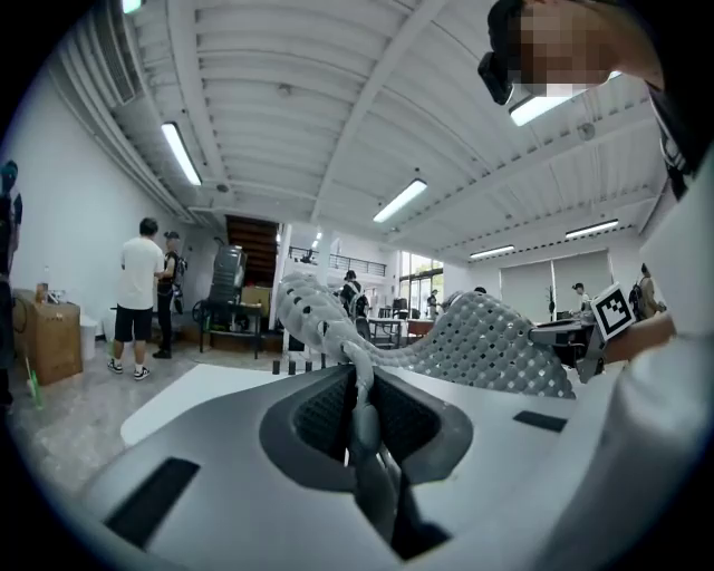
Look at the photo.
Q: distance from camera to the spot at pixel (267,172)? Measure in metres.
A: 2.16 m
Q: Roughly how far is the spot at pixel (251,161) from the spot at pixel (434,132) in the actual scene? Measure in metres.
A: 2.44 m
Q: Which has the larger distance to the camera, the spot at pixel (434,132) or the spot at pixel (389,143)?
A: the spot at pixel (389,143)
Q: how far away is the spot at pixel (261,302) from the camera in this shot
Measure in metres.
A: 2.90 m
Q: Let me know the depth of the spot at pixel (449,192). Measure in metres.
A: 2.38 m
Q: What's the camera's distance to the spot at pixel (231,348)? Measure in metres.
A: 2.56 m
